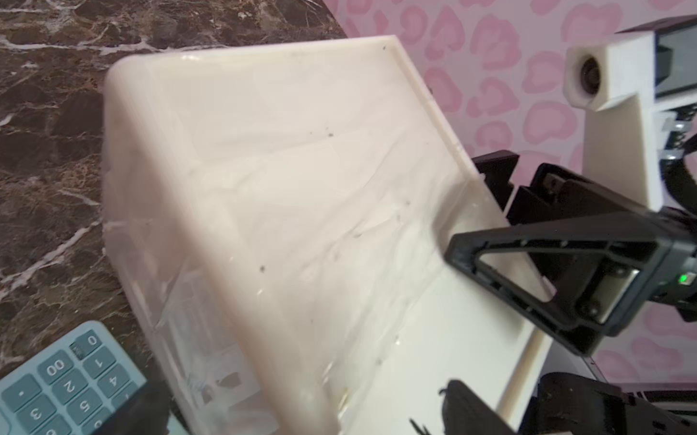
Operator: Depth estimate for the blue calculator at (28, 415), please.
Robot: Its depth is about 19.0 cm.
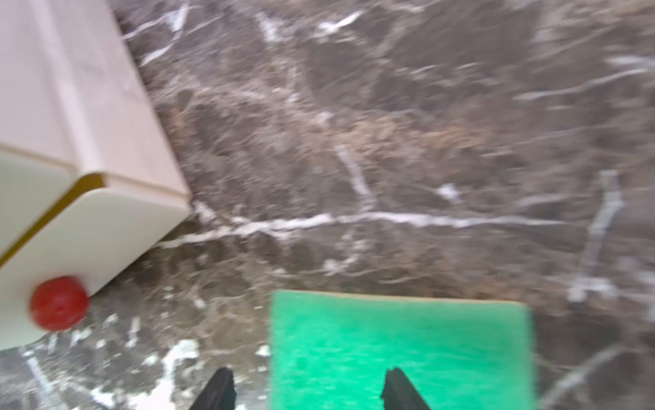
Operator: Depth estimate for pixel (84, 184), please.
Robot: Its depth is about 13.8 cm.
